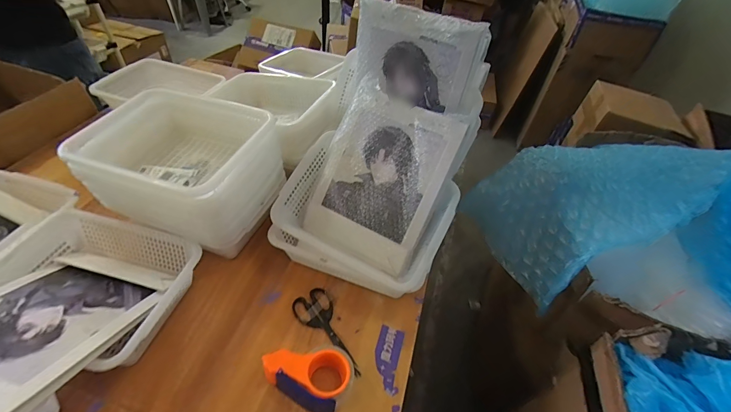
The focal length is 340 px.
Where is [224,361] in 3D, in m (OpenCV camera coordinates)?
(-0.268, 0.294, 0.653)

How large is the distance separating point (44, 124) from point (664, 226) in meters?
1.64

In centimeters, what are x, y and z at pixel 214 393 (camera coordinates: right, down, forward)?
(-26.9, 33.4, 61.3)

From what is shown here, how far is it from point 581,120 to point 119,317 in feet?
5.11

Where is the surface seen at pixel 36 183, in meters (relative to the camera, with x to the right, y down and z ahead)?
(-0.770, -0.053, 0.808)

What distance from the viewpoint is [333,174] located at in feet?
2.61

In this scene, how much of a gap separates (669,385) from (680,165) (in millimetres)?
556

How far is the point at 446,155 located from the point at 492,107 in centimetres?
223.5

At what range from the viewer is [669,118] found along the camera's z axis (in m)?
1.09

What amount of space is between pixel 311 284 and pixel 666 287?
0.78m

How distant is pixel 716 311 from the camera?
0.70 m

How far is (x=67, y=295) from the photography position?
0.63m

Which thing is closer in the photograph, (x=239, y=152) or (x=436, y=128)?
(x=239, y=152)

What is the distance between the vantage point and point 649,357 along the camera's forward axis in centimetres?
61.6

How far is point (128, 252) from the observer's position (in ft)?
2.58

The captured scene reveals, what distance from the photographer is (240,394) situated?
0.61 meters

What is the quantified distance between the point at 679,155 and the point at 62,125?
177.2cm

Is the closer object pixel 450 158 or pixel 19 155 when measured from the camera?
pixel 450 158

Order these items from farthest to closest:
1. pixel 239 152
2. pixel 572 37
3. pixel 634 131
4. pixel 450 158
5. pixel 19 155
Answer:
pixel 572 37
pixel 634 131
pixel 19 155
pixel 450 158
pixel 239 152

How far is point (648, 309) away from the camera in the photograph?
795 millimetres

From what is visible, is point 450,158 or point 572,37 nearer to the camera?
point 450,158

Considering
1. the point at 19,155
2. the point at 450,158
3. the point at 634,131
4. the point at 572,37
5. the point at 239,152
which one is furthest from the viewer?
the point at 572,37

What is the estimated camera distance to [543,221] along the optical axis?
32.41 inches
